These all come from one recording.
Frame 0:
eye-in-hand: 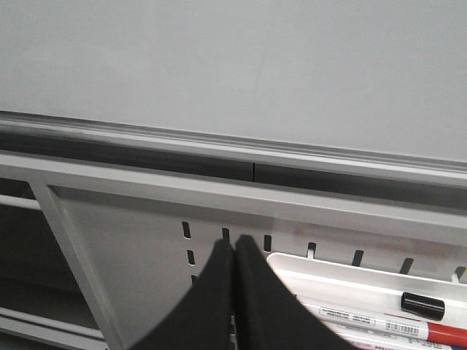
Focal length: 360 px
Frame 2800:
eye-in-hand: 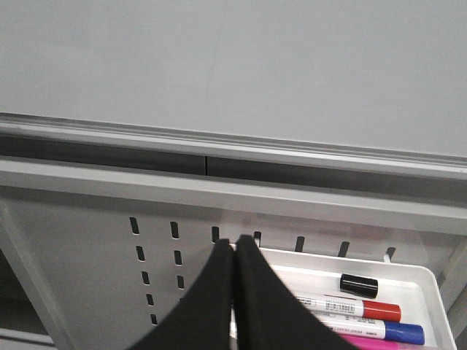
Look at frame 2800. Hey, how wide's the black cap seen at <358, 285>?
0.7in
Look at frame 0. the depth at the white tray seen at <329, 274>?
13.6in
